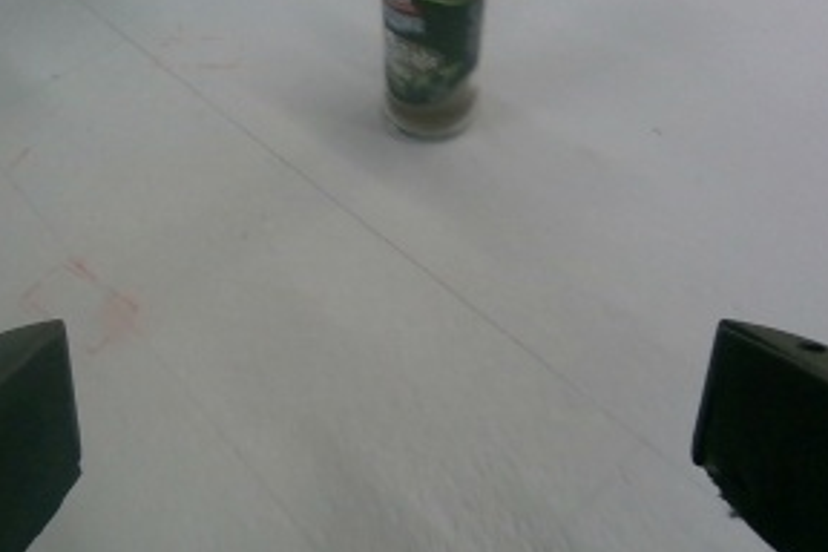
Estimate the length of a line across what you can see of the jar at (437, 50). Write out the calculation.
True size ≈ 3.5 cm
Endpoints: (383, 50), (478, 50)
Apparent size = 478 - 383 = 95 px
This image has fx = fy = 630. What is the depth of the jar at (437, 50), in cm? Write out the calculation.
Distance = focal length × true size / apparent size = 630 × 3.5 / 95 = 23.2 cm
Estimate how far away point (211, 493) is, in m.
0.191
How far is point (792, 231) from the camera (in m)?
0.220
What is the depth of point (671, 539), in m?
0.170
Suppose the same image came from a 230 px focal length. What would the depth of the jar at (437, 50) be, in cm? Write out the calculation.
Distance = focal length × true size / apparent size = 230 × 3.5 / 95 = 8.5 cm
